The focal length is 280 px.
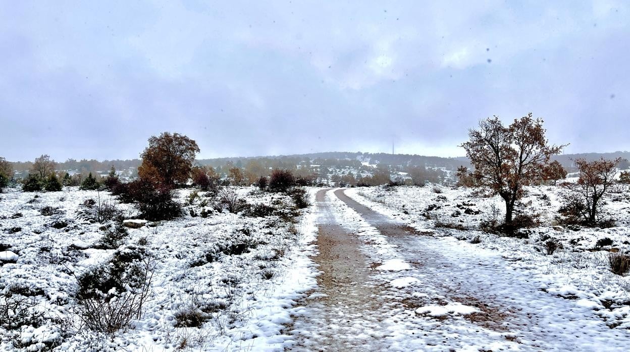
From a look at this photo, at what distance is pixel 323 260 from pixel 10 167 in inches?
3493

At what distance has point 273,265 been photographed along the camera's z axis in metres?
10.1

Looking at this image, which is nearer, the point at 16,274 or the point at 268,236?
the point at 16,274

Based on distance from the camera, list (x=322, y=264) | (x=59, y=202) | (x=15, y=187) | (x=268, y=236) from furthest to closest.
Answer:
(x=15, y=187), (x=59, y=202), (x=268, y=236), (x=322, y=264)

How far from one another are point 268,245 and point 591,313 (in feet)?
34.5

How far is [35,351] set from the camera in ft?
15.3

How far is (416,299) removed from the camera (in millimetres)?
6883

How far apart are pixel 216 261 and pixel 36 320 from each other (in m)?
5.05

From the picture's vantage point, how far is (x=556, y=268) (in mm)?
8672

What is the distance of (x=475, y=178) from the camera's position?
1691cm

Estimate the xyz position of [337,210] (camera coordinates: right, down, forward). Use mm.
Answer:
(2201, 3313, 26953)

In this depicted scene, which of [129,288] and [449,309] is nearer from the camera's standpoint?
[449,309]

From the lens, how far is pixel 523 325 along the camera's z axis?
5.46 m

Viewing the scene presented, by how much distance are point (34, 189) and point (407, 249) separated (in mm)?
47386

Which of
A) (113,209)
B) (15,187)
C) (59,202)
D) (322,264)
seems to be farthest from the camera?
(15,187)

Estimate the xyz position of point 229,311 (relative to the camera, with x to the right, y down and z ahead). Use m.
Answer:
(-1.98, 3.16, 6.54)

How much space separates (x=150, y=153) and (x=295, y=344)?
1676 inches

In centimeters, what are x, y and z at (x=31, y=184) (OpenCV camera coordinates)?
(-3741, 110, 3712)

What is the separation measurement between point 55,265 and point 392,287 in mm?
9759

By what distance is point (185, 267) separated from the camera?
936cm

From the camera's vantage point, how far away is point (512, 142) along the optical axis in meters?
16.3

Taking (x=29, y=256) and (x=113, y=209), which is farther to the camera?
(x=113, y=209)

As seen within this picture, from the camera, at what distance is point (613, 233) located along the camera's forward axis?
12.6m
